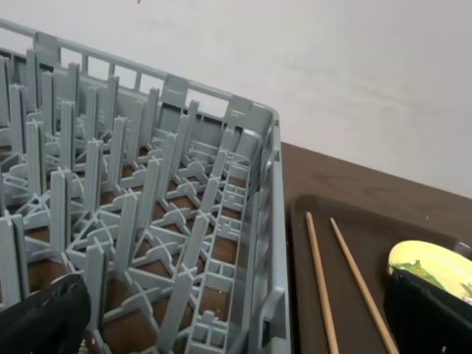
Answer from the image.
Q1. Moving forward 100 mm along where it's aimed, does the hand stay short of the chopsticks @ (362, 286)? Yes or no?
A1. yes

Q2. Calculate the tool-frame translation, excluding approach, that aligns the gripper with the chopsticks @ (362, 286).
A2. 140 mm to the right, 183 mm down

